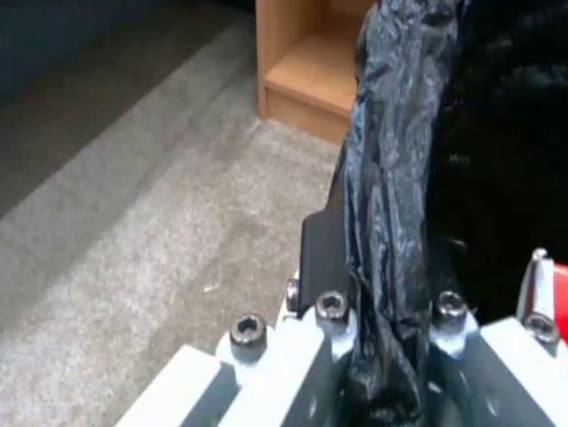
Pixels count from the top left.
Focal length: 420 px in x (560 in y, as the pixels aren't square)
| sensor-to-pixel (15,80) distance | 49cm. |
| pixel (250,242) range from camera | 62cm. |
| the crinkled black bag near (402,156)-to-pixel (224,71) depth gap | 81cm. |
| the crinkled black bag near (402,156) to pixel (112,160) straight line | 71cm. |
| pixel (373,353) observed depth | 9cm. |
